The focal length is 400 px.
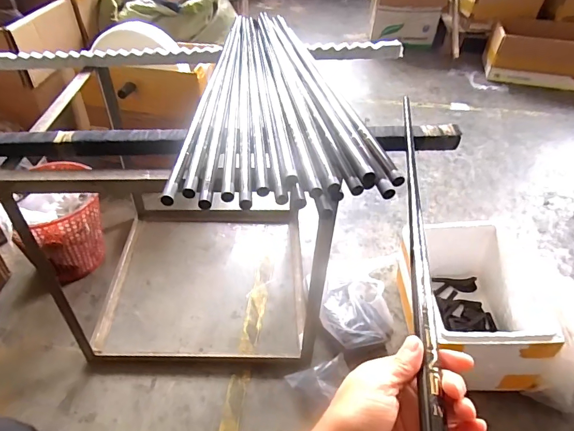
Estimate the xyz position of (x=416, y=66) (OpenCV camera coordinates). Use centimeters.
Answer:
(68.4, -79.5, 221.4)

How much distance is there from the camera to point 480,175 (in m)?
1.531

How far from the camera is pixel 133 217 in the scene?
1227 millimetres

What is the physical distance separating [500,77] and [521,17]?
33.5 centimetres

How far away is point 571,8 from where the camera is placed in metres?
2.012

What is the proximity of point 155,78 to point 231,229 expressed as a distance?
1.787 ft

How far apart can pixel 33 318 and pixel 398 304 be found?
37.66 inches

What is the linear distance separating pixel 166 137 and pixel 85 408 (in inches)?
24.99

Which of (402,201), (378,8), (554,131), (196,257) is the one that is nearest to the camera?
(196,257)

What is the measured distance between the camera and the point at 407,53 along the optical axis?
7.572 feet

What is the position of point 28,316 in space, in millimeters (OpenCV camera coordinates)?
(-674, 264, 972)

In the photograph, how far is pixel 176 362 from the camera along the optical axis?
93.1 cm

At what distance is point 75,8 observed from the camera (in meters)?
1.404

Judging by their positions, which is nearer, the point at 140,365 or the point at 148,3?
the point at 140,365

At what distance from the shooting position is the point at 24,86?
1216 mm

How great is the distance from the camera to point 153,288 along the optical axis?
1.078 metres

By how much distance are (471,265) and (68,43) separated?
4.773 ft

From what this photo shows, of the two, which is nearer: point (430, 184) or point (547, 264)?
point (547, 264)

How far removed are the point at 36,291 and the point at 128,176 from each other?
25.09 inches

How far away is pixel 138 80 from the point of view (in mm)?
1248

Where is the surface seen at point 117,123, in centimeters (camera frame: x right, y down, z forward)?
(-47.0, -25.3, 106.0)

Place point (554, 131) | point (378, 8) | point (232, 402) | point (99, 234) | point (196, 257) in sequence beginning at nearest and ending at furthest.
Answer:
point (232, 402), point (99, 234), point (196, 257), point (554, 131), point (378, 8)

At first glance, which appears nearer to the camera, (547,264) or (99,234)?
(99,234)
